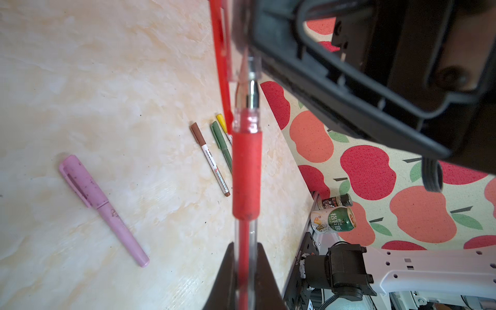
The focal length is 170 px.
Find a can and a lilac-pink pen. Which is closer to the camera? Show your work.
Can: pixel (331, 220), depth ≈ 50.5 cm
Lilac-pink pen: pixel (75, 172), depth ≈ 17.9 cm
Depths: 17.9 < 50.5
Answer: lilac-pink pen
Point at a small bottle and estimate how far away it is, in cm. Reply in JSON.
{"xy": [341, 200], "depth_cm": 59.7}
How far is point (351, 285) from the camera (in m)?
0.33
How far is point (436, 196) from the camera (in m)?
0.50
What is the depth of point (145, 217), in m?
0.22
